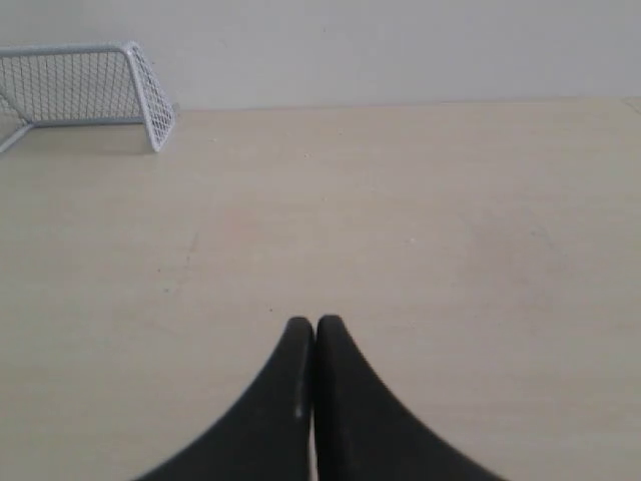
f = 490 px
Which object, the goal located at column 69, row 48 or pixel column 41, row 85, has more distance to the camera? Pixel column 41, row 85 is the more distant one.
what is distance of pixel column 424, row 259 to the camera 40 centimetres, roughly.
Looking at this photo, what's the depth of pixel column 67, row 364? 33 centimetres or so.
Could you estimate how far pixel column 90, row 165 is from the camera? It's 56 centimetres away.
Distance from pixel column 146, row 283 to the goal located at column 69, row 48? 31 centimetres
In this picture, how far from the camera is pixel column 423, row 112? Roughly 63 centimetres.
